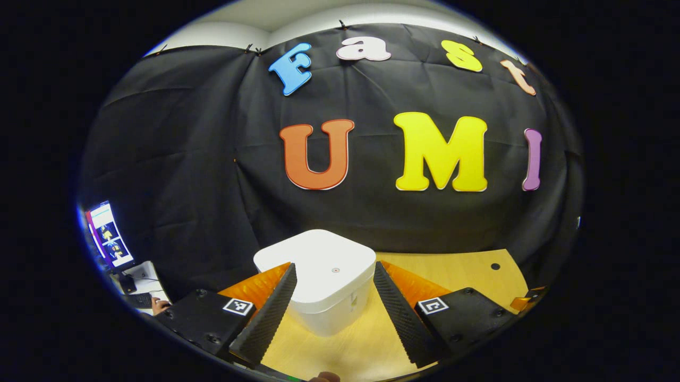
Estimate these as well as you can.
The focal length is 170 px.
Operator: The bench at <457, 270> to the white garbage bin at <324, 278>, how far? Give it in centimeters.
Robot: 56.5 cm
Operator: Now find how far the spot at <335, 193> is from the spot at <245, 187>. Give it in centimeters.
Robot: 50.0 cm
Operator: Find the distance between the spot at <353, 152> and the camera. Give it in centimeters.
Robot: 56.9 cm
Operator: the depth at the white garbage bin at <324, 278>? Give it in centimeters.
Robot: 24.7 cm
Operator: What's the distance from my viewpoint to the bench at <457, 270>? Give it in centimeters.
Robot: 48.0 cm
